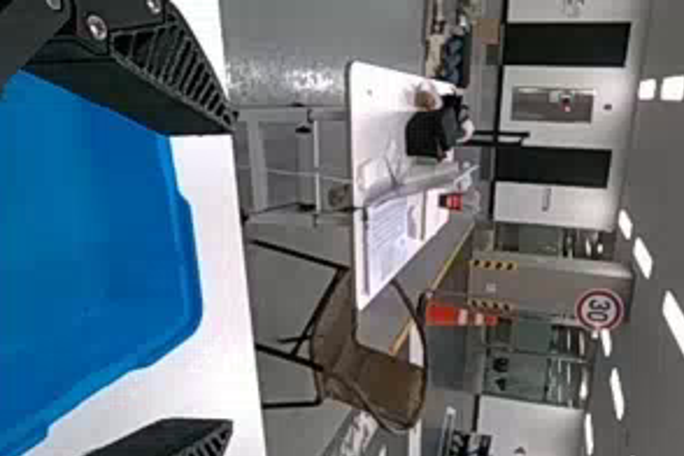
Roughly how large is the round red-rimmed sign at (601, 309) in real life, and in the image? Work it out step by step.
Real size ≈ 44.1 cm
Edges: (578, 309), (624, 309)
Size in pixels = 624 − 578 = 46 px
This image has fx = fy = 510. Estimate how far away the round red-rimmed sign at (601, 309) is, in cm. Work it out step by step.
Depth = focal length × real size / size in pixels = 510 × 44.1 / 46 = 488.9 cm
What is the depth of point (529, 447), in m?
9.46
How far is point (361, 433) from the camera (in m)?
3.77
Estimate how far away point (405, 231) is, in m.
1.61
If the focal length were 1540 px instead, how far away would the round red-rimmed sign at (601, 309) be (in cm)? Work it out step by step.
Depth = focal length × real size / size in pixels = 1540 × 44.1 / 46 = 1476.4 cm
